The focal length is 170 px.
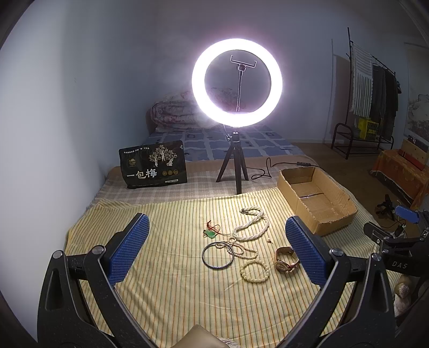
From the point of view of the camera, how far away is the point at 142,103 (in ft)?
3.57

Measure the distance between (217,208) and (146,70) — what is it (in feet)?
4.23

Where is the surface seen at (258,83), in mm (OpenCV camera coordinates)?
(464, -935, 1581)

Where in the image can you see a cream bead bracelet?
(255, 271)

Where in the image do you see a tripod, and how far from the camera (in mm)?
(237, 171), 515 mm

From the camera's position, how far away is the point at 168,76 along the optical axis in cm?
140.2

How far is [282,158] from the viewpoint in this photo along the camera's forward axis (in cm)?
76.3

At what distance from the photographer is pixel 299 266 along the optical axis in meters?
0.28

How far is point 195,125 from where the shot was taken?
125.6cm

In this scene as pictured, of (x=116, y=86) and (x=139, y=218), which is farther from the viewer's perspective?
(x=116, y=86)

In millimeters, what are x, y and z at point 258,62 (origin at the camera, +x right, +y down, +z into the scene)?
(120, -298, 381)

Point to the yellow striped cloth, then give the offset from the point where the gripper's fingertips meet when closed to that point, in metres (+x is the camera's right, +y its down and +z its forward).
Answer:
[166,281], offset (-0.098, 0.192, 0.137)

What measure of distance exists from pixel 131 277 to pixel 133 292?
0.04m

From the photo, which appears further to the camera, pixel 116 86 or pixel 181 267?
pixel 116 86

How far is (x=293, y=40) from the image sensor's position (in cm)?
133.2

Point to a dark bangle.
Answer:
[217,255]

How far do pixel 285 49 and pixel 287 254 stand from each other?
201.0 centimetres

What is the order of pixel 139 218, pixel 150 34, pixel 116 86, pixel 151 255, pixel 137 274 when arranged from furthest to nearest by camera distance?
pixel 150 34, pixel 116 86, pixel 151 255, pixel 137 274, pixel 139 218

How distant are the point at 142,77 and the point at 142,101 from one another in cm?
21.4

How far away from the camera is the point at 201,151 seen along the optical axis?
0.89 metres

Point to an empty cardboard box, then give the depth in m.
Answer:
(316, 198), 0.472 m

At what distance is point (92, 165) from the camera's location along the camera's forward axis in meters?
0.50

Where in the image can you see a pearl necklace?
[251,226]
